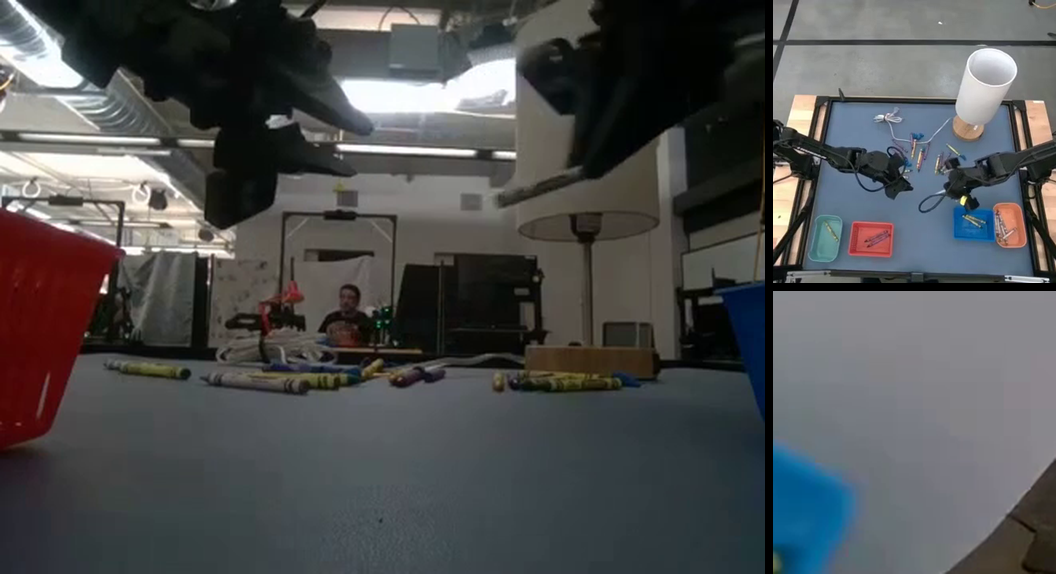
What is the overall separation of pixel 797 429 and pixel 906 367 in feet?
0.163

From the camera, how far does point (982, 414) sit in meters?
0.234

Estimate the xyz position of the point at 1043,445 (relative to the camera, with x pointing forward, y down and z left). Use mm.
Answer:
(232, 6, -55)

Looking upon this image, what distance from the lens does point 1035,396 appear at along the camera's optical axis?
0.233 metres

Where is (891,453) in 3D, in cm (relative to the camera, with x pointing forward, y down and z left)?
(23.6, 0.8, 0.8)

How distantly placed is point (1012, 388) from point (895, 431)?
5.2 centimetres

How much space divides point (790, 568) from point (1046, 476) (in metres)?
0.163

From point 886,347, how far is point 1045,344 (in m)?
0.067

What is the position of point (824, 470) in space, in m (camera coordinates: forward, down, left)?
(0.237, 0.015, 0.034)

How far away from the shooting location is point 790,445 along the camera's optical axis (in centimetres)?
23.8

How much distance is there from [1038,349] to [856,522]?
10.4 cm

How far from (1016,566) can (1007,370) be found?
0.586 ft

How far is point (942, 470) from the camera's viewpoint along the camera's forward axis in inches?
9.22

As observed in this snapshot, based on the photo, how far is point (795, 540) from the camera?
0.767 ft

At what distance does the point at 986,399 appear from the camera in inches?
9.21

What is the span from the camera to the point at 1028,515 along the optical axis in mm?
75

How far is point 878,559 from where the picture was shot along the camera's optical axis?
234 millimetres

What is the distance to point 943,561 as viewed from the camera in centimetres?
23.3
